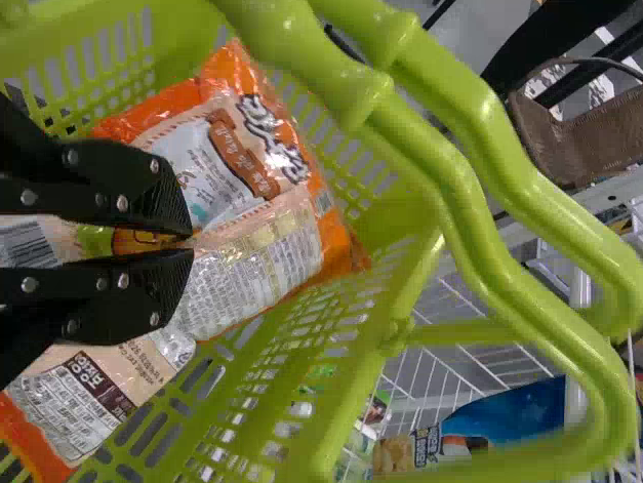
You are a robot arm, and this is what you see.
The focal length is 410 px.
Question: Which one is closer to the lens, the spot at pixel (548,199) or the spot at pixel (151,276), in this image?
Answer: spot at pixel (548,199)

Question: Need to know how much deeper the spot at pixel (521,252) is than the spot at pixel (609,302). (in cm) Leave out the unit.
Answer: 182

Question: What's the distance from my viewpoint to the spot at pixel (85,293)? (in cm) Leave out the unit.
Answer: 12

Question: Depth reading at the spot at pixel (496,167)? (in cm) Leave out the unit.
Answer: 8

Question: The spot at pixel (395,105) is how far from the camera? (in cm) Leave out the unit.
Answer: 6

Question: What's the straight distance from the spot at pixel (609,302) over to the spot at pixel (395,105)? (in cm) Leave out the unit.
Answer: 7

